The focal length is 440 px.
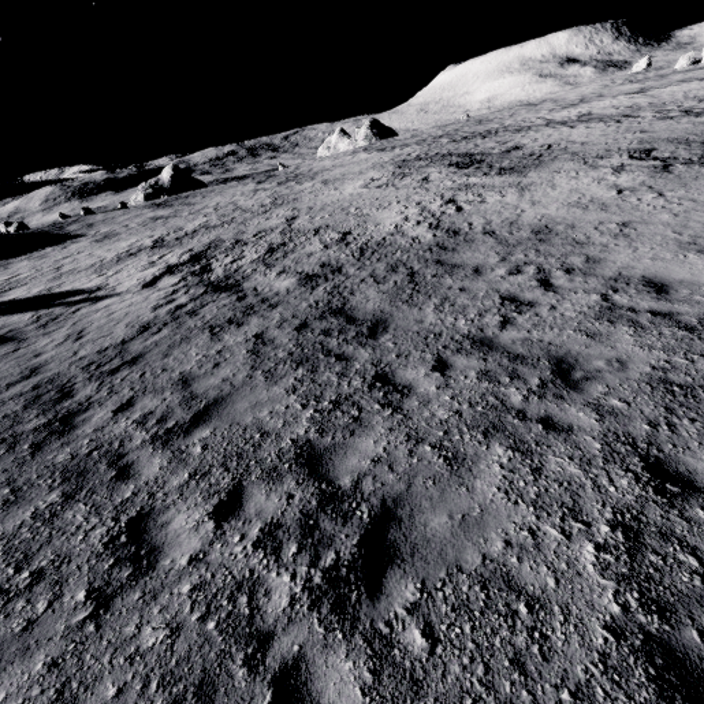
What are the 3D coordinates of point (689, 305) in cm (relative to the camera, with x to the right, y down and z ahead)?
(615, -85, 794)

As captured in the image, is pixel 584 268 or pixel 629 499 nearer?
pixel 629 499

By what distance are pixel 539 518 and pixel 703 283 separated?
7.36m

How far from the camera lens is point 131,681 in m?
3.47

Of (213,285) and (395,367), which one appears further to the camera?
(213,285)

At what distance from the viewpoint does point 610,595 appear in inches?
138

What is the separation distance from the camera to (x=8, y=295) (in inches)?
885

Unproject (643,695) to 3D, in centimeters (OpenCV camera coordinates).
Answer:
(189, 222, 288)

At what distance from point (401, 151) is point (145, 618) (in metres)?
61.8

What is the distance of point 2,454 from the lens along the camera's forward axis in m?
7.12

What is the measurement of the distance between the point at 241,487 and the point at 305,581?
174 centimetres

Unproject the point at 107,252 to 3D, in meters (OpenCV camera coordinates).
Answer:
(-17.38, -7.12, 30.94)

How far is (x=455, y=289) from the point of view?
11.0 metres

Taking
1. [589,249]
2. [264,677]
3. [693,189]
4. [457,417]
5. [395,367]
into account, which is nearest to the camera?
[264,677]

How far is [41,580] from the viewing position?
4.55 m

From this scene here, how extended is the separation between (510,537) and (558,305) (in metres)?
6.20

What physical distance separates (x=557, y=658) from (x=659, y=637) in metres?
0.75

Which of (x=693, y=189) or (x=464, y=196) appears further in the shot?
(x=464, y=196)

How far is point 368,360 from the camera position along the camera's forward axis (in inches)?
325

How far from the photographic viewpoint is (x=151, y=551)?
4.72m

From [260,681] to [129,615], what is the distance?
150 cm

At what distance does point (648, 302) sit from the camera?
27.4ft

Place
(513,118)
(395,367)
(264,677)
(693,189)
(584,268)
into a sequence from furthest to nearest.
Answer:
(513,118), (693,189), (584,268), (395,367), (264,677)
